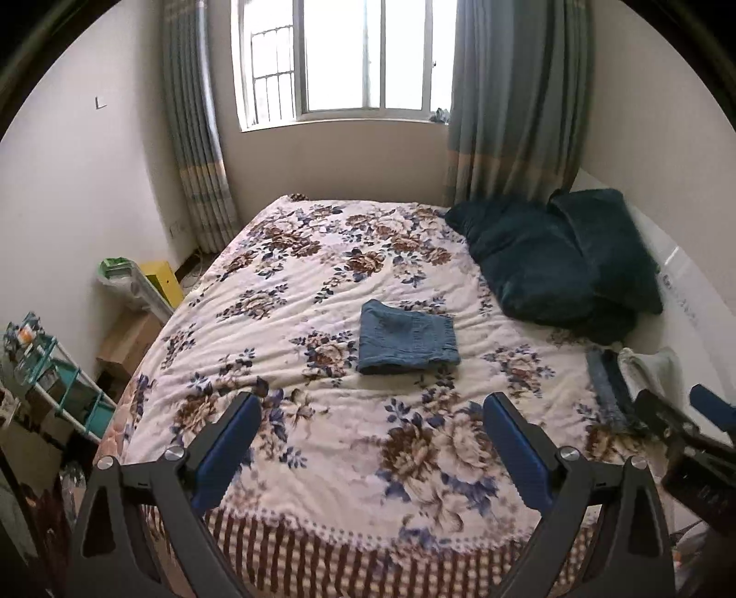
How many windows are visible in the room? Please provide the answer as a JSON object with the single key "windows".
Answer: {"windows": 1}
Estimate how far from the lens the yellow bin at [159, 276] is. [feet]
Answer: 4.5
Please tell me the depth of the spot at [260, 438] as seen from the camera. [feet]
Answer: 1.9
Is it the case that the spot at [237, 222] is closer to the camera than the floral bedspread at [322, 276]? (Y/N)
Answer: N
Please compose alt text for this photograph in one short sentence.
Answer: A robotic gripper faces a bed with a floral cover, on which folded denim and dark bedding rest beneath a bright window.
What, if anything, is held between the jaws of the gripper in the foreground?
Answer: Nothing; the jaws are empty.
